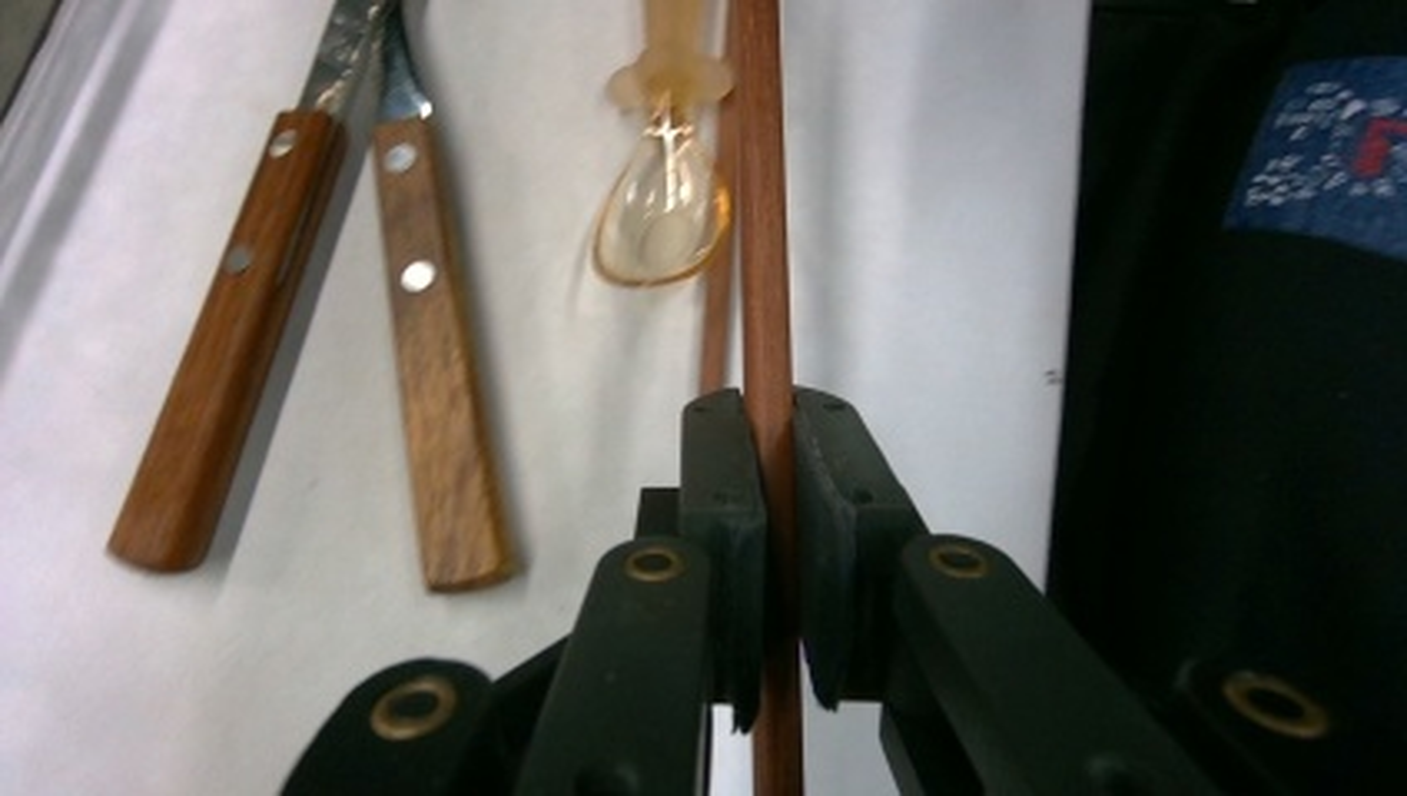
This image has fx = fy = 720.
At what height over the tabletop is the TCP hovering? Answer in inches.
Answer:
I'd estimate 1.2in.
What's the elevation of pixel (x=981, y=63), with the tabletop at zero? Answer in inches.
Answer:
Its height is 0.0in.
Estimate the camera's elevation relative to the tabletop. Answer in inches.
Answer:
It's 5.6in up.
